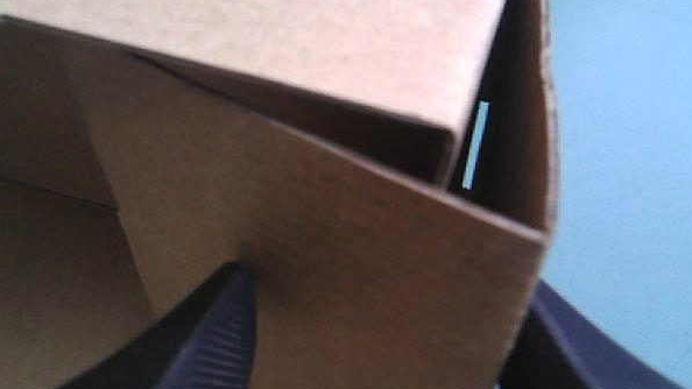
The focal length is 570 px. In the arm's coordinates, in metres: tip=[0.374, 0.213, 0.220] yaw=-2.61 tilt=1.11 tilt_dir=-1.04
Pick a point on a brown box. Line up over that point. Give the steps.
Brown box: pixel (186, 154)
Spot straight below the gripper: (376, 304)
Offset right in the image ~ -0.038 m
Offset up in the image ~ 0.016 m
Image right, in the arm's axes = (cos(yaw), sin(yaw)) = (cos(-2.61), sin(-2.61)) = (-0.862, -0.507)
Image up, in the arm's axes = (-sin(yaw), cos(yaw)) = (0.507, -0.862)
Move = offset right * image right + offset up * image up = -0.038 * (-0.862, -0.507) + 0.016 * (0.507, -0.862) = (0.041, 0.005) m
New position = tip + move = (0.374, 0.213) + (0.041, 0.005) = (0.415, 0.218) m
Distance to move = sqrt(0.041**2 + 0.005**2) = 0.041 m
Lined up already (within 0.02 m)? 0.041 >= 0.02, so no
